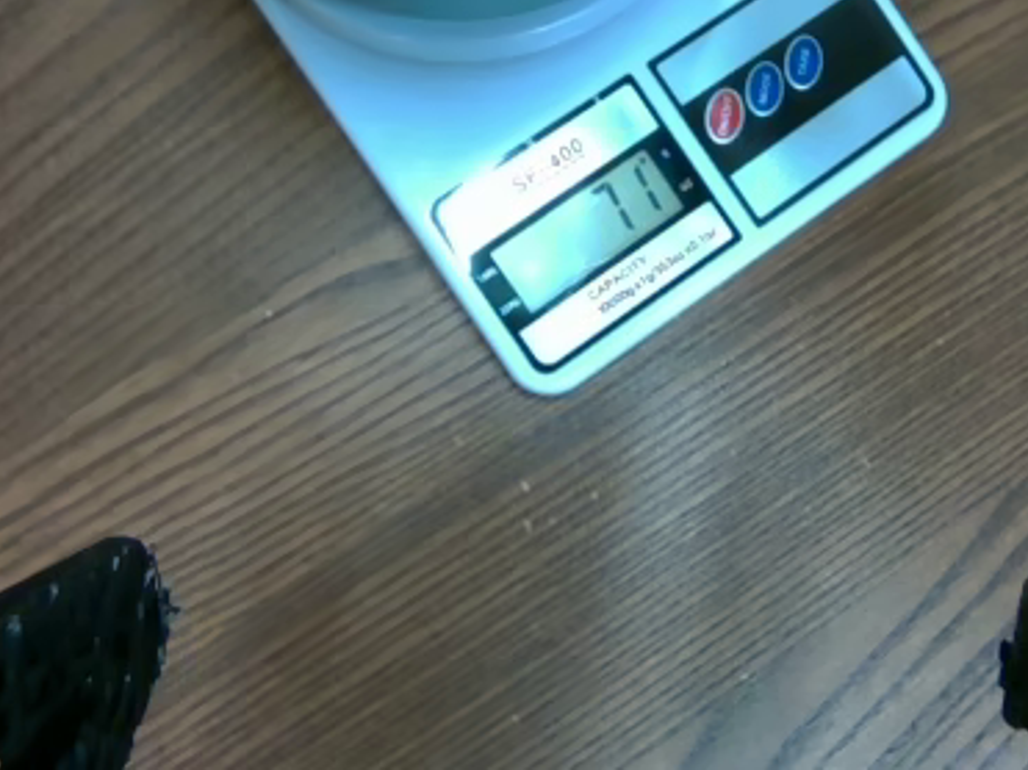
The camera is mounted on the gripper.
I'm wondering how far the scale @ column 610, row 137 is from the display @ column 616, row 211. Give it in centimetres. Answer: 2.1 centimetres
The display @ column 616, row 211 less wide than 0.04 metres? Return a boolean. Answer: true
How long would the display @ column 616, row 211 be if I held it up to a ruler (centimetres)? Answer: 5.1 centimetres
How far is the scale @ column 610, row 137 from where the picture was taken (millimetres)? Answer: 249 millimetres
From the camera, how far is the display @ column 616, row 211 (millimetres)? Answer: 248 millimetres
